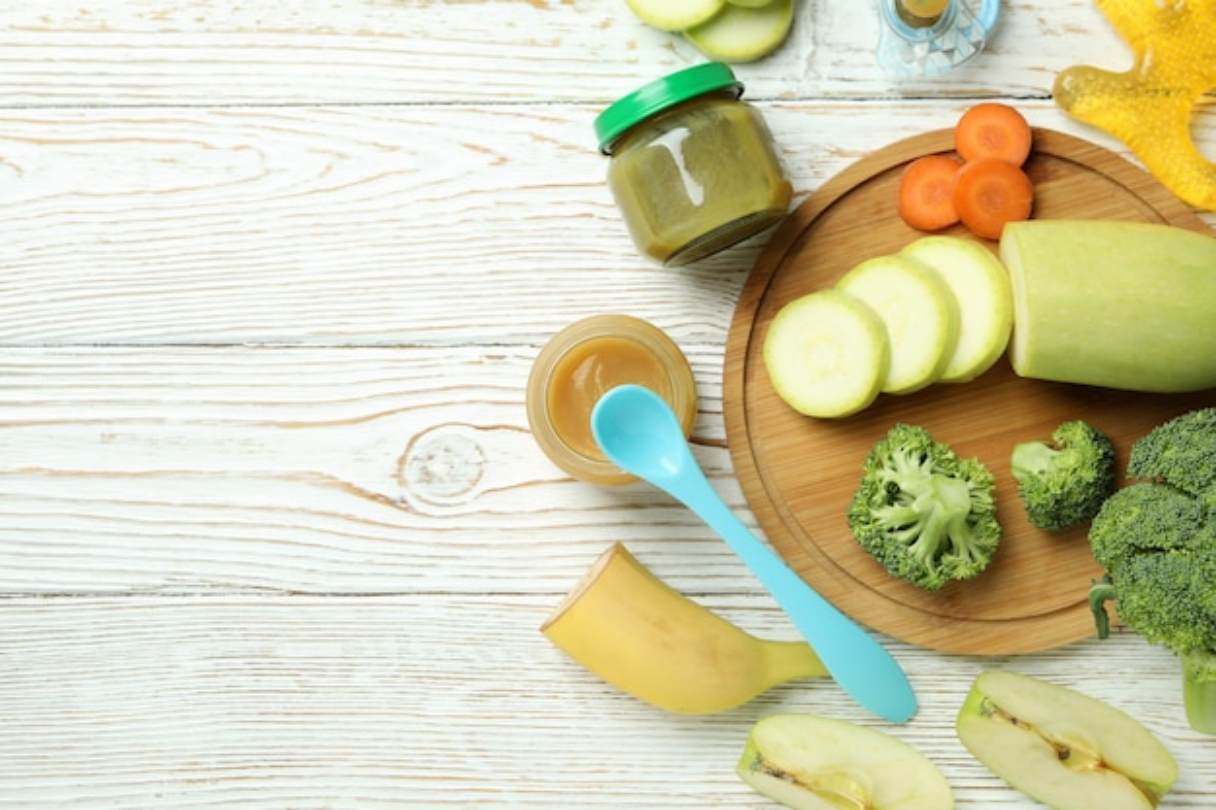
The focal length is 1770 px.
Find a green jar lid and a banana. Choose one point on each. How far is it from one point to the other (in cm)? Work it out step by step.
Green jar lid: pixel (663, 98), depth ≈ 58.0 cm
Banana: pixel (667, 641), depth ≈ 60.8 cm
Gap in the image plane ≈ 18.2 cm
Depth gap = 60.8 - 58.0 = 2.8 cm
Distance = √(gap in the image plane² + depth gap²) = √(18.2² + 2.8²) = 18.4 cm
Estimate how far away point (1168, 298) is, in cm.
57.5
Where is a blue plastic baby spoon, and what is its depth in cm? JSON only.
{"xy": [809, 610], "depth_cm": 60.3}
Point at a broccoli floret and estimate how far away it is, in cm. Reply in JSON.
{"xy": [925, 509], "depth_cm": 59.4}
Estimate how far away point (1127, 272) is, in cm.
57.8
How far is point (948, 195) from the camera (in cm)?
61.1
